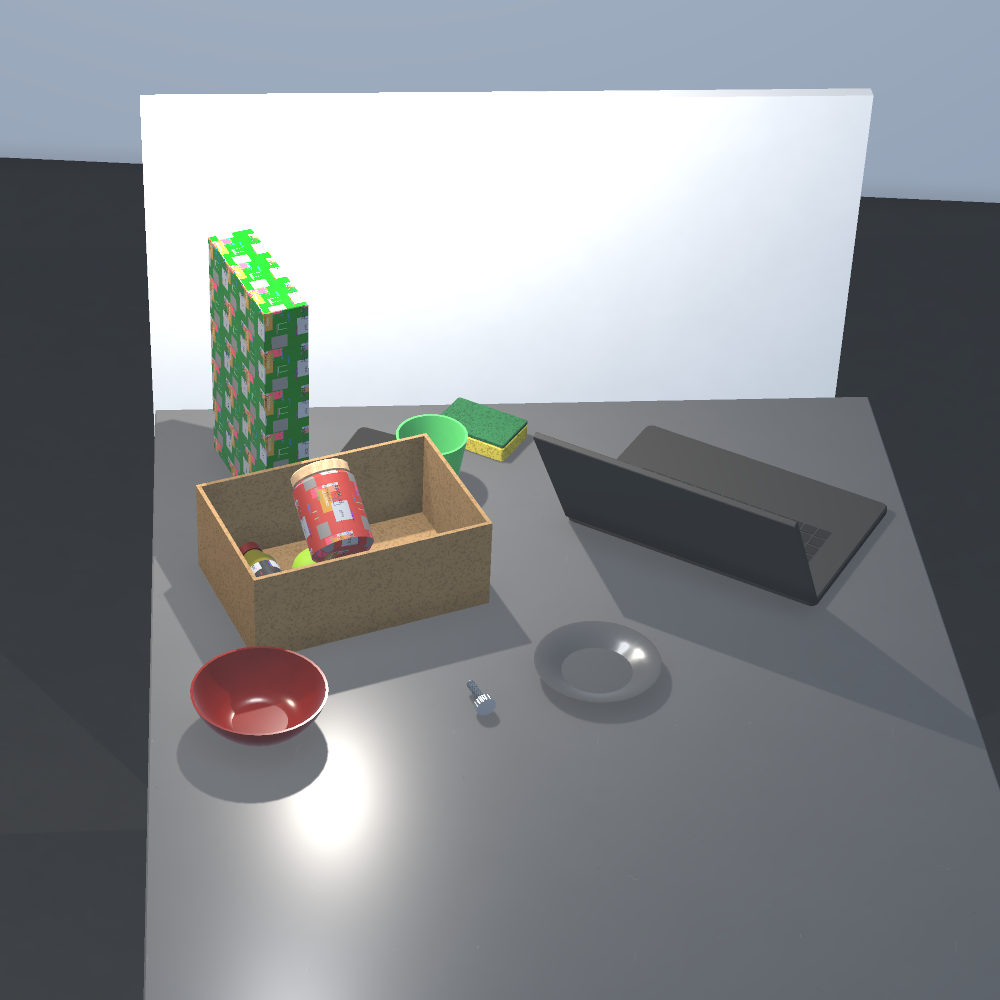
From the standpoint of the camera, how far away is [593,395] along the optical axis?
404.4 centimetres

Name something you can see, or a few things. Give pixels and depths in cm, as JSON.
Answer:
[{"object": "laptop", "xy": [712, 517], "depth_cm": 334.5}, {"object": "plate", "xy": [597, 661], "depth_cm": 334.2}]

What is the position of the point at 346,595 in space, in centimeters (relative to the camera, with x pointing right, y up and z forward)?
(-18.0, -11.2, 332.7)

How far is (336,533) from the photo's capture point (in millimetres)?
3323

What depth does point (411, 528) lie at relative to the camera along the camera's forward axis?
3540 mm

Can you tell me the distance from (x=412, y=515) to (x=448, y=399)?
493 millimetres

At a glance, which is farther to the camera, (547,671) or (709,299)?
(709,299)

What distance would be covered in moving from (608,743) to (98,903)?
1.308 m

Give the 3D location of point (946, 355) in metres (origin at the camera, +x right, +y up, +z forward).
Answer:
(0.876, 0.284, 5.569)

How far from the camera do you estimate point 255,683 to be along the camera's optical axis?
3.270m

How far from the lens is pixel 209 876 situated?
119.43 inches

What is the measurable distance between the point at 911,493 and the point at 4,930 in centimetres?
189.6

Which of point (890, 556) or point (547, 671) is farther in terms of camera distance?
point (890, 556)

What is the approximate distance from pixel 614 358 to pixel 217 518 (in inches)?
33.69

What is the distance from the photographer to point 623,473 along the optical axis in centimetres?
335.2

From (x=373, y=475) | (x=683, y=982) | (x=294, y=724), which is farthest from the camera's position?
(x=373, y=475)

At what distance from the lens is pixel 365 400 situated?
401.5cm

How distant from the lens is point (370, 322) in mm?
3938
